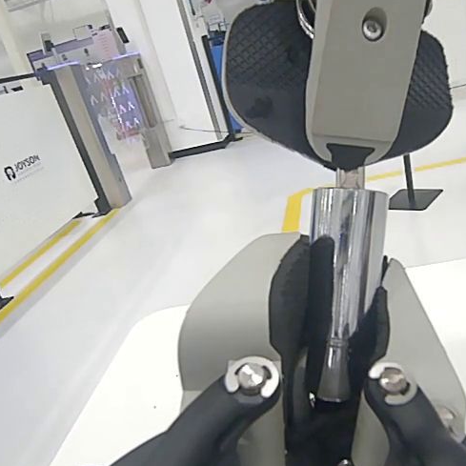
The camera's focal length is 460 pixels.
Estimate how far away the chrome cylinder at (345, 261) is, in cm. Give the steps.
Real size ≈ 5.4 cm
Edge pixels: (336, 401), (352, 174)
Size in pixels = sqrt((352 - 336)^2 + (401 - 174)^2) = 228 px
Depth = focal length * real size / size in pixels = 460 * 5.4 / 228 = 10.9 cm
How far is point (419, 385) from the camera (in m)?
0.09
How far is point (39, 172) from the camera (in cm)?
317.1
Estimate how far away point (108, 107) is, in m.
4.48
